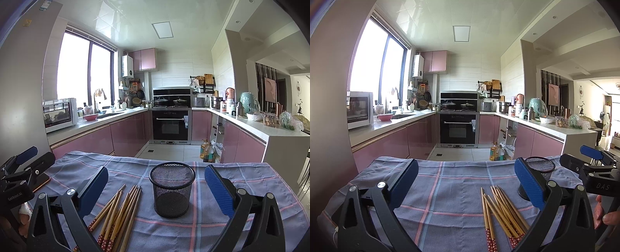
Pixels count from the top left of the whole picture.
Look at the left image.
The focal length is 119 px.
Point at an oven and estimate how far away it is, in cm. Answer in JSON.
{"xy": [170, 126], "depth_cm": 246.9}
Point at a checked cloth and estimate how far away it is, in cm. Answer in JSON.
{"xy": [170, 231], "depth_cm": 17.1}
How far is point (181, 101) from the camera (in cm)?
242.2
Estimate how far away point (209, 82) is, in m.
2.450
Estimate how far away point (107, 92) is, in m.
2.199
